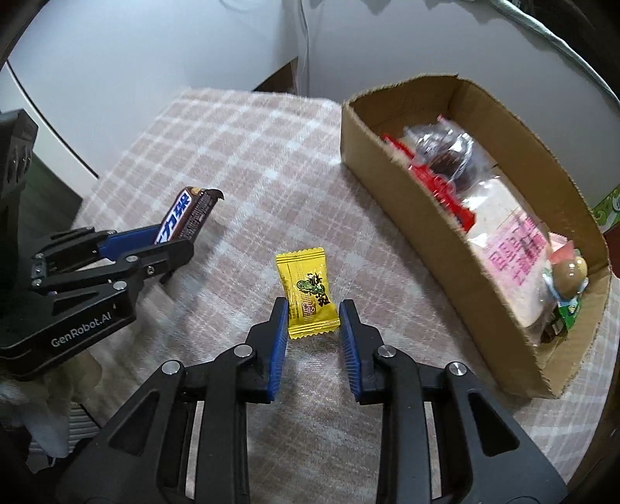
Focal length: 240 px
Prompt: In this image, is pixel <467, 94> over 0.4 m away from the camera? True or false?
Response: False.

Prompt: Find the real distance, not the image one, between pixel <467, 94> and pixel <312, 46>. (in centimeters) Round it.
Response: Around 55 cm.

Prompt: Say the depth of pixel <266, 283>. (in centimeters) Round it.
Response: Around 17 cm.

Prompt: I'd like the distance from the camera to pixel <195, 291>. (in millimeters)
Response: Around 166 mm.

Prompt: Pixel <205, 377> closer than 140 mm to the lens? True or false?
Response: True.

